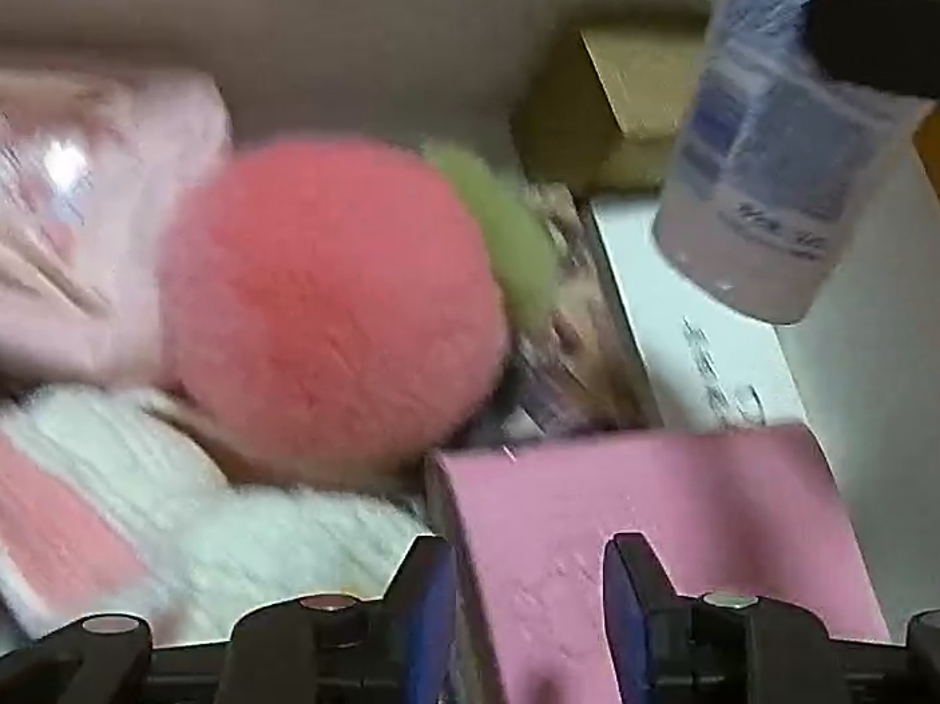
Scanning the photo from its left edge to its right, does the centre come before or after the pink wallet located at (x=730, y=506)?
Before

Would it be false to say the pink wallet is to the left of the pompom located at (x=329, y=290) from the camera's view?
Yes

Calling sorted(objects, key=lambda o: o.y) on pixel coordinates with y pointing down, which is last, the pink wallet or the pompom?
The pink wallet

